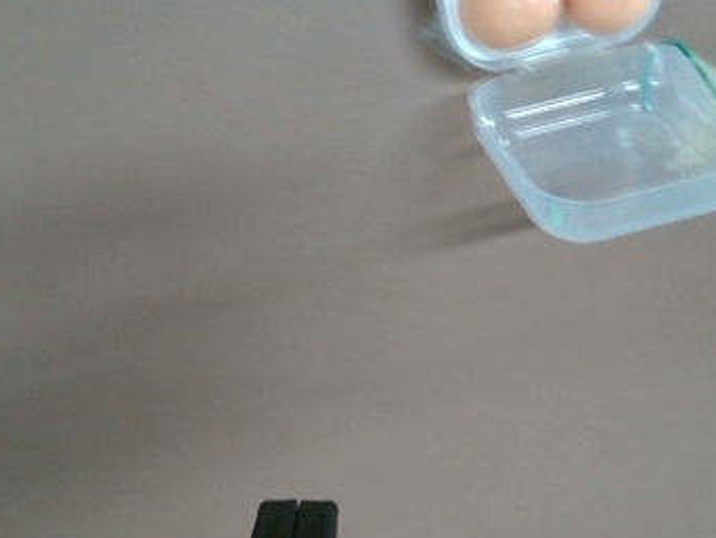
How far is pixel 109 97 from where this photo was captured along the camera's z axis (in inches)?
14.56

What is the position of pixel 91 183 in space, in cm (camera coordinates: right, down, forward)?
(-12.6, -4.1, 38.1)

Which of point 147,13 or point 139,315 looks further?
point 139,315

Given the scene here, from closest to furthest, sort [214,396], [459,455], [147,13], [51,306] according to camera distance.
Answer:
[147,13] → [51,306] → [214,396] → [459,455]

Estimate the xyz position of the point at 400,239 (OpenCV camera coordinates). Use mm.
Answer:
(22, -15, 416)

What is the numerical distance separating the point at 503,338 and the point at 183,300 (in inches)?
6.76

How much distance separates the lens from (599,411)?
0.469 m

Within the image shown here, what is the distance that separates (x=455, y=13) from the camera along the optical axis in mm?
356

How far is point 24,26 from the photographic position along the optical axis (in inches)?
13.94

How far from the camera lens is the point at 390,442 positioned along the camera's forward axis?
0.451m

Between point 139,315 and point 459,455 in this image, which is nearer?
point 139,315

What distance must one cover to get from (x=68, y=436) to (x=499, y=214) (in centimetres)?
25.0

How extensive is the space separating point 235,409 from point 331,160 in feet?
0.463

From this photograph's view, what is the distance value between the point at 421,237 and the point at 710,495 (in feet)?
0.834

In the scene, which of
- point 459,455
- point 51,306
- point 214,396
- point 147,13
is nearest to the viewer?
point 147,13

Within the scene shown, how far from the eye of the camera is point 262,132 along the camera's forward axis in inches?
15.23

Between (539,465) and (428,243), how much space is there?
15.4 centimetres

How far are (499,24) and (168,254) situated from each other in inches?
7.46

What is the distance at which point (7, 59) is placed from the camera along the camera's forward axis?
357mm

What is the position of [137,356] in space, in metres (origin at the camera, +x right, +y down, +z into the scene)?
(-0.112, 0.044, 0.411)

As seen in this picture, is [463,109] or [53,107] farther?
[463,109]

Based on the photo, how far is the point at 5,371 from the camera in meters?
0.402

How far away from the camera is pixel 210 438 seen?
432 millimetres
